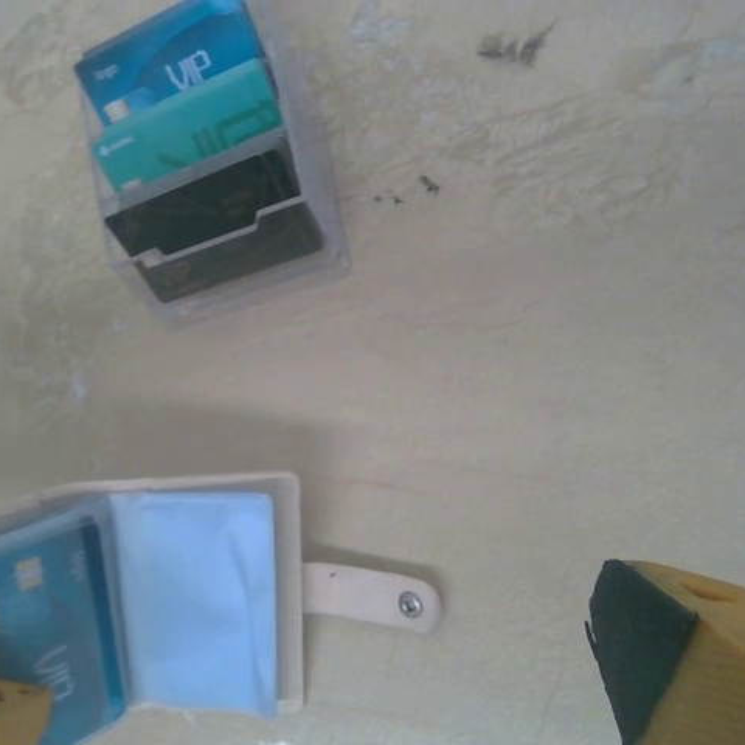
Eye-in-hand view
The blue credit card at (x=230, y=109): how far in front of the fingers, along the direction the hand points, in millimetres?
229 mm.
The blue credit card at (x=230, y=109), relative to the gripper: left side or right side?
Left.
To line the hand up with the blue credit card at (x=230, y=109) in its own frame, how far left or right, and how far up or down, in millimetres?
Left 29 mm, then up 53 mm.
